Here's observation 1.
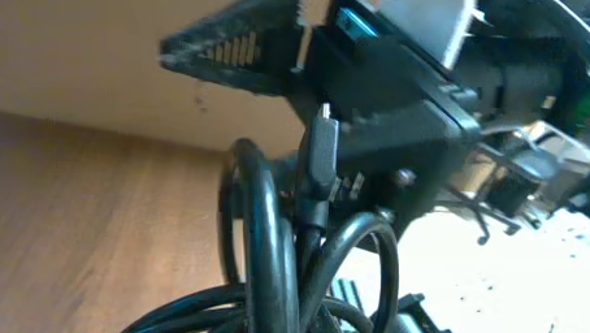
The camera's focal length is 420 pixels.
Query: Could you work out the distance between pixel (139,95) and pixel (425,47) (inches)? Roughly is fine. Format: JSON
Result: {"estimate_in": 29}
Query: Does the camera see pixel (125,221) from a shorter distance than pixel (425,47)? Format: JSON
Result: {"estimate": false}
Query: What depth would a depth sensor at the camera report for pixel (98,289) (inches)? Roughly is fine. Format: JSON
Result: {"estimate_in": 21}
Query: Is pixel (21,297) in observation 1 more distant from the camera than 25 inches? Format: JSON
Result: {"estimate": false}
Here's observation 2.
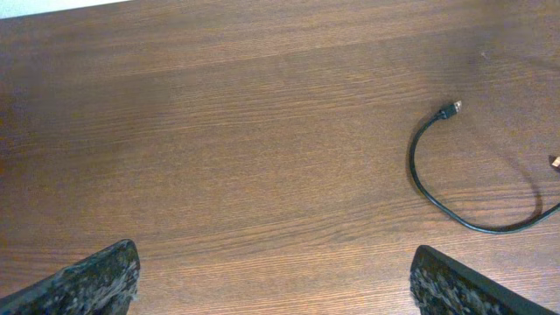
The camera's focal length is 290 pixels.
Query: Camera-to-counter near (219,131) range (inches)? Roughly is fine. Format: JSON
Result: {"estimate_in": 16}
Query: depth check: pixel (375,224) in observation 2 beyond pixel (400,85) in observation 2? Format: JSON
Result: {"estimate": false}
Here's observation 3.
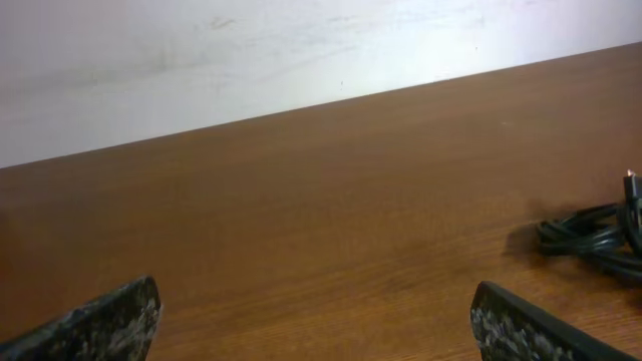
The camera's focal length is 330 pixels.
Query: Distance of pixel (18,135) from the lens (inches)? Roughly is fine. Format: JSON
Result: {"estimate_in": 22}
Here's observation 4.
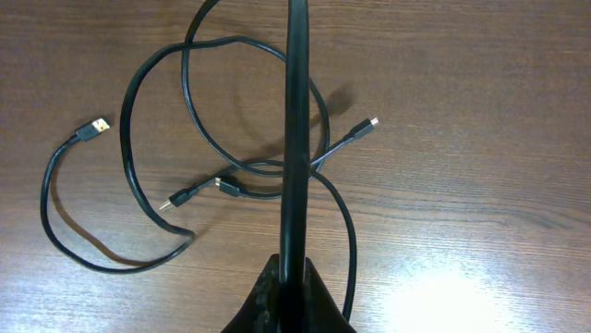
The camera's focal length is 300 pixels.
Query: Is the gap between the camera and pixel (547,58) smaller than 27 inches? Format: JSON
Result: {"estimate": true}
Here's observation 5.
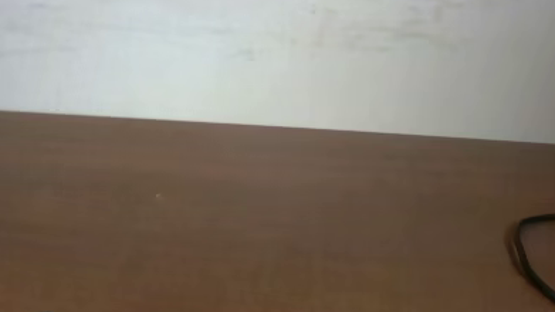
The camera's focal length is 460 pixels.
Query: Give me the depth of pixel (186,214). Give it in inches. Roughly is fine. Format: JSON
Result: {"estimate_in": 17}
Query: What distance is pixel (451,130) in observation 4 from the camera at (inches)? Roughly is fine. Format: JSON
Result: {"estimate_in": 12}
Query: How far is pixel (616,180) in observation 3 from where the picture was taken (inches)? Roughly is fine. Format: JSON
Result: {"estimate_in": 14}
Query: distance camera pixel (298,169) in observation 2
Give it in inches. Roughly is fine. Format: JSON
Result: {"estimate_in": 15}
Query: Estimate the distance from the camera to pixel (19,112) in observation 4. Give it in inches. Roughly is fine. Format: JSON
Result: {"estimate_in": 12}
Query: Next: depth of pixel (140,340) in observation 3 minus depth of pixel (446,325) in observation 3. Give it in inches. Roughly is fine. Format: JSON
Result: {"estimate_in": -7}
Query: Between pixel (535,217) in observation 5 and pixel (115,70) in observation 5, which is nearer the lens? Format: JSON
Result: {"estimate": "pixel (535,217) in observation 5"}
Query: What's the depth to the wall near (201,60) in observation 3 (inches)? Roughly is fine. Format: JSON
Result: {"estimate_in": 22}
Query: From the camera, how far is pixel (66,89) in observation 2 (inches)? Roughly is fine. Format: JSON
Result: {"estimate_in": 17}
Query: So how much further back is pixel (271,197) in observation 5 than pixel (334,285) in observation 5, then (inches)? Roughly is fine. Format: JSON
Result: {"estimate_in": 5}
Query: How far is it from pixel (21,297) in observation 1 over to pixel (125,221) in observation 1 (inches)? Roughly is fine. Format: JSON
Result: {"estimate_in": 7}
